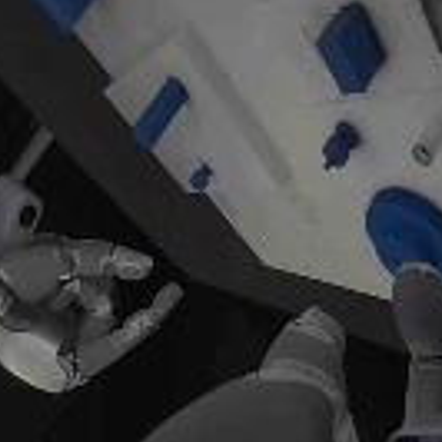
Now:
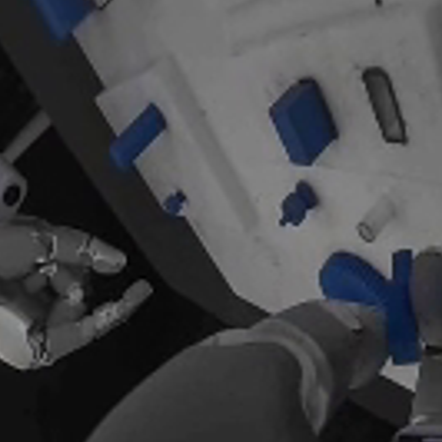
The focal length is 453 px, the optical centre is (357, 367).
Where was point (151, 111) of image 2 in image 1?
[170, 85]
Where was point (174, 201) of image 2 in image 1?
[200, 176]
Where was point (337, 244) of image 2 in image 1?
[383, 180]
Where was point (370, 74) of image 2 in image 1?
out of view
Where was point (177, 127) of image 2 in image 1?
[201, 95]
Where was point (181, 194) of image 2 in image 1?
[206, 168]
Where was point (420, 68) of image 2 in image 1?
out of view
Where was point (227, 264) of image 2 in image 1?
[258, 234]
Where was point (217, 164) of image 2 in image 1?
[247, 125]
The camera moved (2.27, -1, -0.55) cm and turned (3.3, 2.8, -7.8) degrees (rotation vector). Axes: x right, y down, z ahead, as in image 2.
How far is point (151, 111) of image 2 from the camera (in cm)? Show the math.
In image 1: (170, 85)
Lens distortion: too large to triangulate
Depth ≈ 24.1 cm
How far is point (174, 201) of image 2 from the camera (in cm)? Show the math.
In image 1: (200, 176)
Lens distortion: too large to triangulate
Depth ≈ 31.1 cm
